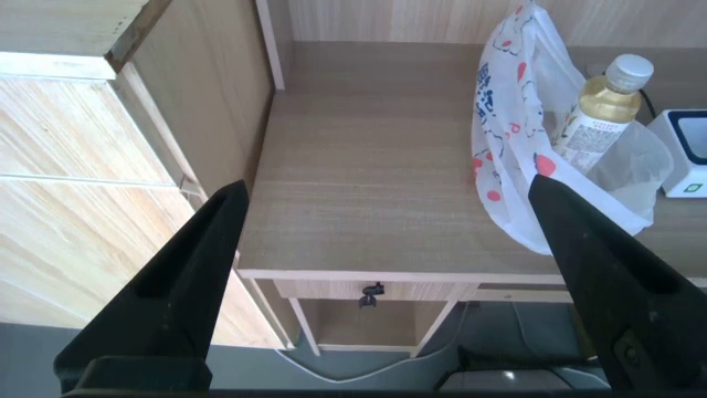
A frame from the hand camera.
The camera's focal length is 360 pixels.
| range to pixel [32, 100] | 28.6 cm |
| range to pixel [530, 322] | 107.8 cm |
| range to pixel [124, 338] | 7.3 cm |
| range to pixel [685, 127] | 48.2 cm |
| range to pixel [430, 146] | 54.5 cm |
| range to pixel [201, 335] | 9.6 cm |
